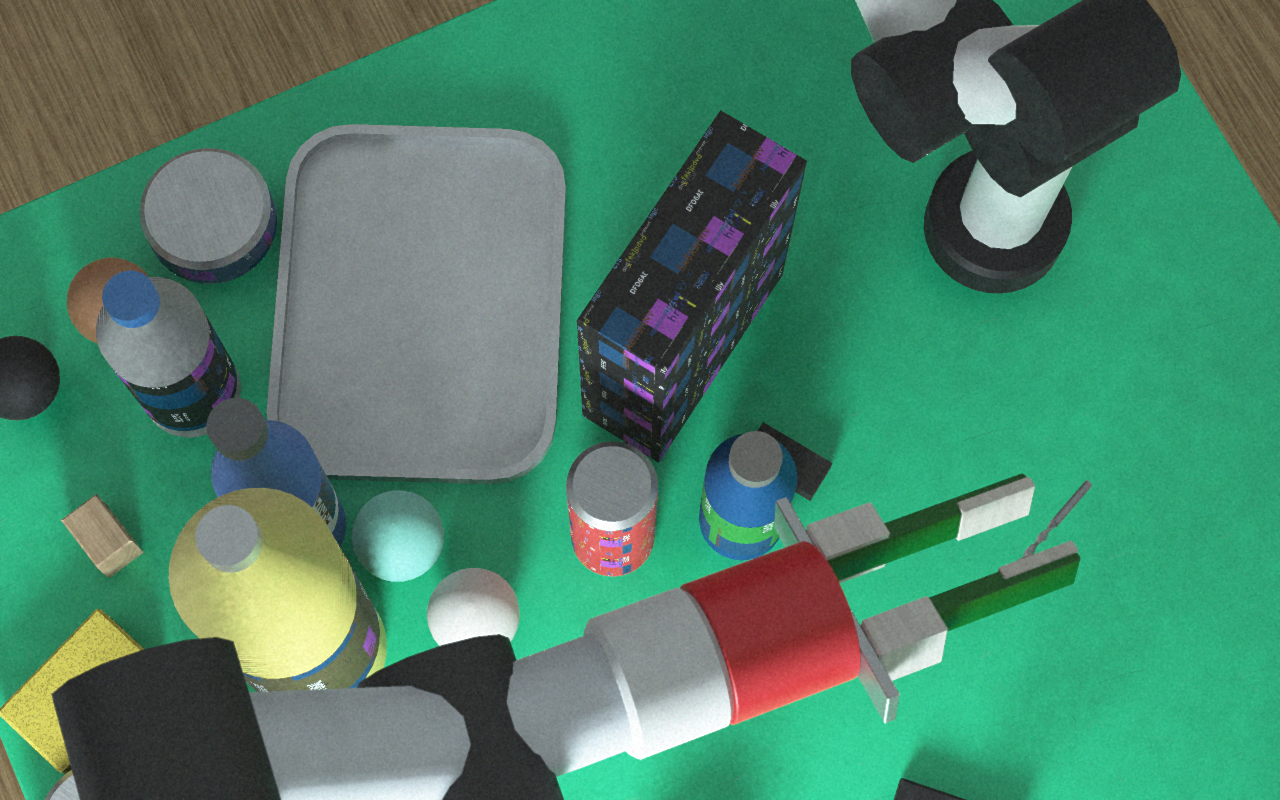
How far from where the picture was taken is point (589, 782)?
4.196ft

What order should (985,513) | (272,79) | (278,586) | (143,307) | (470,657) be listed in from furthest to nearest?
(272,79), (143,307), (278,586), (985,513), (470,657)

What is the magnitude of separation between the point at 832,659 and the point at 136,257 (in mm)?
656

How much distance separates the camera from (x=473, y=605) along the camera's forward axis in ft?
4.11

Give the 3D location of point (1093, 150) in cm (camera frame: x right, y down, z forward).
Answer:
(26.1, -14.4, 119.8)

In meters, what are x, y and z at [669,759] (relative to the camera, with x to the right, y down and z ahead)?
(0.018, 0.222, 1.284)

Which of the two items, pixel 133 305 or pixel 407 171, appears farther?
pixel 407 171

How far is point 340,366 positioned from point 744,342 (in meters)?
0.26

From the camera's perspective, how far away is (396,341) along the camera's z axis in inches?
53.44

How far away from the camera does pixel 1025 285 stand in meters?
1.36

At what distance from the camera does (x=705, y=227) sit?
1181mm

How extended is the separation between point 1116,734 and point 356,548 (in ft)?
1.59

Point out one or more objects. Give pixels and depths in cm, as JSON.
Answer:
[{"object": "can", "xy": [612, 508], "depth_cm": 119.2}]

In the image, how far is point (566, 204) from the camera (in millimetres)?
1390

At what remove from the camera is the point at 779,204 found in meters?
1.19

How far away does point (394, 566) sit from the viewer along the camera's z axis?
1.27 m

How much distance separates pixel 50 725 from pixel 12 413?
0.650 ft

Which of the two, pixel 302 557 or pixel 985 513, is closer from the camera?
pixel 985 513
